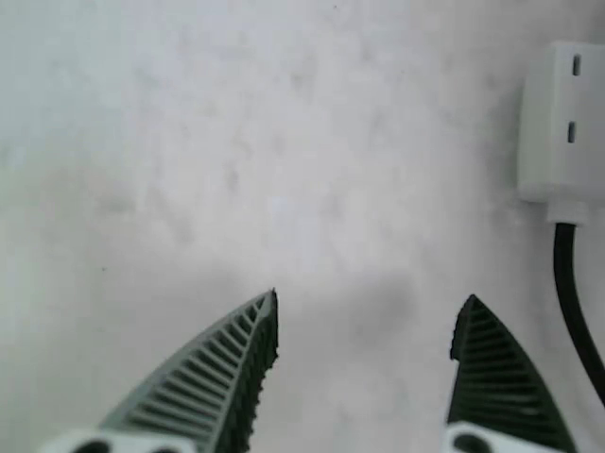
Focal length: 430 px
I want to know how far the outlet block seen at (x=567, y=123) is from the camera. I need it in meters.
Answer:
0.128 m.
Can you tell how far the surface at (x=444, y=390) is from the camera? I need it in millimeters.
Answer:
127 mm.
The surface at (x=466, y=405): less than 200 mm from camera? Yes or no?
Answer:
Yes.
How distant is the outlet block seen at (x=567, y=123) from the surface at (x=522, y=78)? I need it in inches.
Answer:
0.8 in.
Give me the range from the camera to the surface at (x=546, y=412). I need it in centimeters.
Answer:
8.0 cm.
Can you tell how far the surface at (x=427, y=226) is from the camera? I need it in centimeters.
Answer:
13.4 cm.
